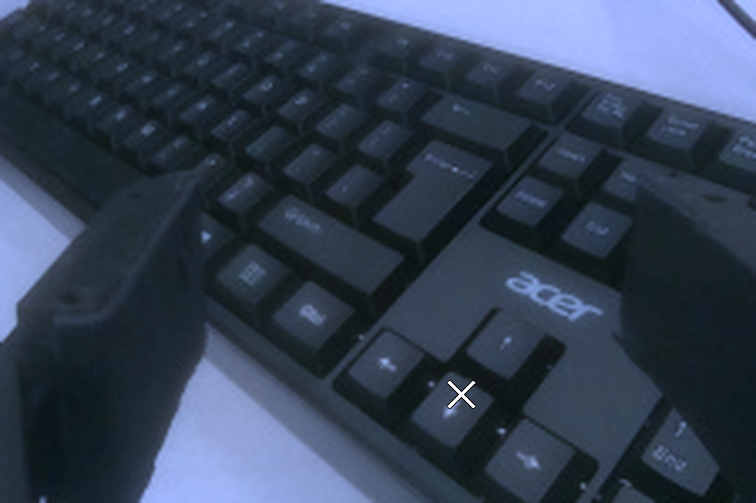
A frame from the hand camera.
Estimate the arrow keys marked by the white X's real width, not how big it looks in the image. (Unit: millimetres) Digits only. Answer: 16
